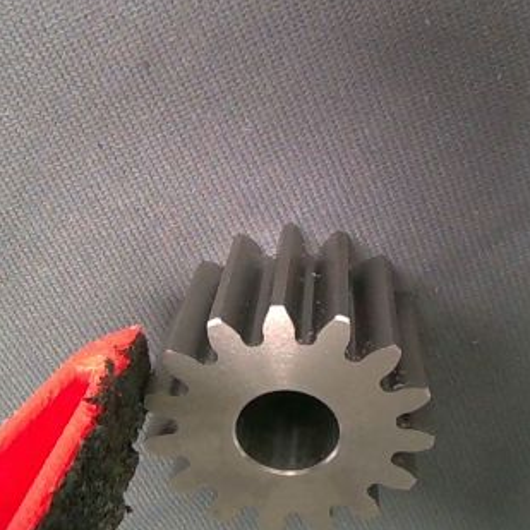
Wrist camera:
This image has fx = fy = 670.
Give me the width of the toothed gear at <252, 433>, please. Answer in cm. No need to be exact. Approximately 4 cm.
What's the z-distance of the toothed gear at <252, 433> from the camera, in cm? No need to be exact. The camera is 10 cm from the toothed gear at <252, 433>.
